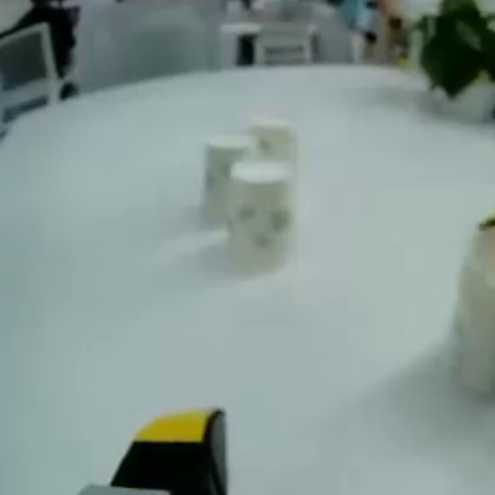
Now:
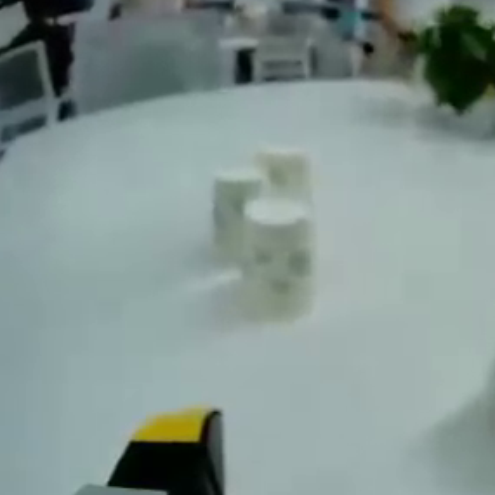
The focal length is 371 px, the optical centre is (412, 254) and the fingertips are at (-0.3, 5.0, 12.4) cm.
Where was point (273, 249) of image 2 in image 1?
[255, 206]
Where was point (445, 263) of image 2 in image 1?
[422, 232]
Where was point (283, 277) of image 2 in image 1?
[264, 233]
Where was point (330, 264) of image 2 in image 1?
[312, 229]
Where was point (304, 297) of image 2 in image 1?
[283, 253]
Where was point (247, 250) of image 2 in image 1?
[231, 210]
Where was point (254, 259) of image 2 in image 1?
[237, 217]
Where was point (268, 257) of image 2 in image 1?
[250, 214]
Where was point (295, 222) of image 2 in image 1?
[276, 182]
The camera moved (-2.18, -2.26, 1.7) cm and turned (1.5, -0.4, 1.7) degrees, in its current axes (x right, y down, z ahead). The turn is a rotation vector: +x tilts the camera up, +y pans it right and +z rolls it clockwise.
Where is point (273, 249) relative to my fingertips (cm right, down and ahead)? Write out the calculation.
In image 1: (255, 206)
Lens distortion: too large to triangulate
Estimated depth ~ 25.1 cm
Right of the camera ~ -9.9 cm
Down from the camera ~ -0.4 cm
Offset = (right, down, depth) - fingertips = (-9.9, -0.4, 25.1) - (-0.3, 5.0, 12.4) = (-9.6, -5.4, 12.7) cm
Is that point where the fingertips would close? no
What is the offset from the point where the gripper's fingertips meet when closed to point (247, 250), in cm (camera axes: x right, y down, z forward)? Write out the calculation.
In image 1: (231, 210)
Lens distortion: too large to triangulate
Estimated depth ~ 26.0 cm
Right of the camera ~ -12.4 cm
Down from the camera ~ -0.3 cm
Offset = (right, down, depth) - fingertips = (-12.4, -0.3, 26.0) - (-0.3, 5.0, 12.4) = (-12.1, -5.3, 13.6) cm
Is that point where the fingertips would close? no
